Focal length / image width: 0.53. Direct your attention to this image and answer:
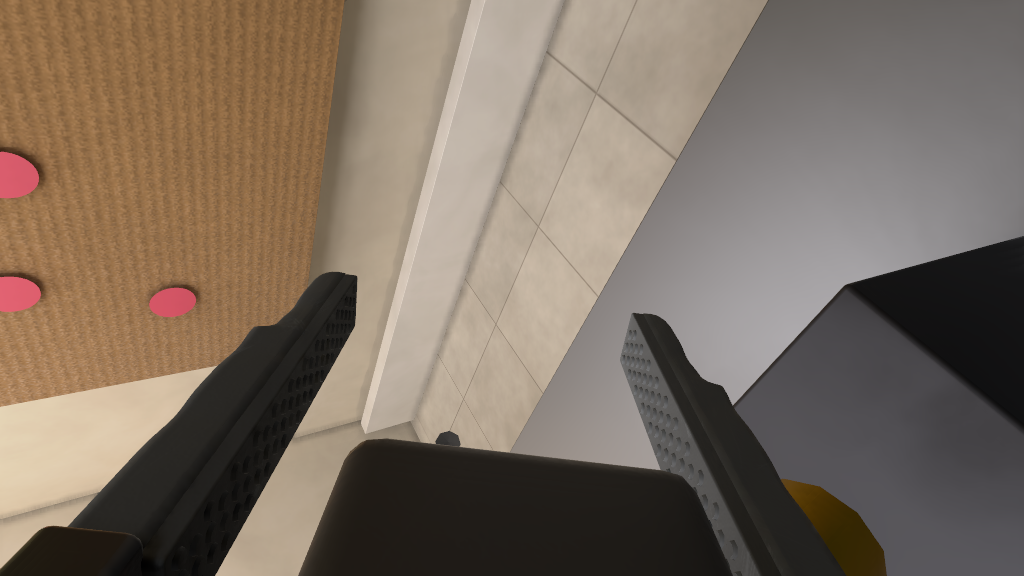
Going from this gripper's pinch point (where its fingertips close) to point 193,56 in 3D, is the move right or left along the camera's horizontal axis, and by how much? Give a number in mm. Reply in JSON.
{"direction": "left", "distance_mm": 711}

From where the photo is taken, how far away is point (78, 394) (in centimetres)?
196.1

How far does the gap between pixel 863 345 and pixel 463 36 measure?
1.73 m

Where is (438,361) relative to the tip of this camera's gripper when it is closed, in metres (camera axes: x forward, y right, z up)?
(2.570, -0.354, -0.350)

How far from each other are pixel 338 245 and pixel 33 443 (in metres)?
1.29

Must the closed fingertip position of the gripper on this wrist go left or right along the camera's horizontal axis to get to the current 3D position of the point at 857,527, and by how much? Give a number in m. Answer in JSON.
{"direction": "right", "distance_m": 0.087}

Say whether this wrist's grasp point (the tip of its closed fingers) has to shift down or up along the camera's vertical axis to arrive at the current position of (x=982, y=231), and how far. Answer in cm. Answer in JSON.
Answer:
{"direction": "up", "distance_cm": 4.3}

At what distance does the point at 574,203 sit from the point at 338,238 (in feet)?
2.92

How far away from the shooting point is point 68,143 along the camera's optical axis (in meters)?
1.25

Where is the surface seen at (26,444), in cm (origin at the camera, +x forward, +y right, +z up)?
(199.6, -173.1, -55.8)

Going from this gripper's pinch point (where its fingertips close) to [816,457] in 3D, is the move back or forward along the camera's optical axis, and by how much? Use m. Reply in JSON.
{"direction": "forward", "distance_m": 0.025}

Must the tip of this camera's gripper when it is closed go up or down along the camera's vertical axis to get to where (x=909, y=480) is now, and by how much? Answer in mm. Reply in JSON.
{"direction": "down", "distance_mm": 49}

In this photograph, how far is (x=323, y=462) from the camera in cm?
277.4

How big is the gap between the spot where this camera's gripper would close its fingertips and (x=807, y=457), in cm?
12.3

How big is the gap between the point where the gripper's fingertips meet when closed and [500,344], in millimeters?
2113

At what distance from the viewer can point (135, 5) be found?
1143 millimetres

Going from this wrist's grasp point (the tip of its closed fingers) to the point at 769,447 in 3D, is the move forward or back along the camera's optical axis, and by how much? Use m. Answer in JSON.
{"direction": "forward", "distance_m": 0.039}

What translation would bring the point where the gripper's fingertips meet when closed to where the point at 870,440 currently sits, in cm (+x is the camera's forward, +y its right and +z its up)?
(1.0, 12.0, -3.9)

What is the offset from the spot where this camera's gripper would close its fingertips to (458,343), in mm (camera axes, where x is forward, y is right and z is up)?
(2384, -238, -244)

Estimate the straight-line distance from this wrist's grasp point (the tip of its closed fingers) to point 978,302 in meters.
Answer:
0.18
